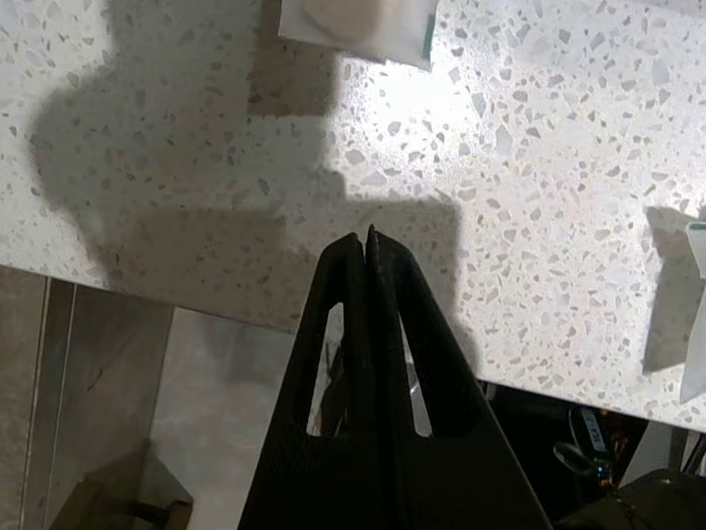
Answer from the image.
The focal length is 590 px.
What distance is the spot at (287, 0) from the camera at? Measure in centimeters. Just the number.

12.5

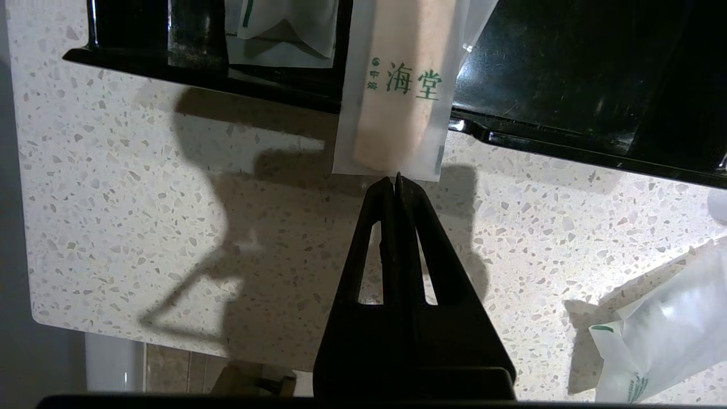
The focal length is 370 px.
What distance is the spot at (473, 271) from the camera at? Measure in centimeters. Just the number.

18.3

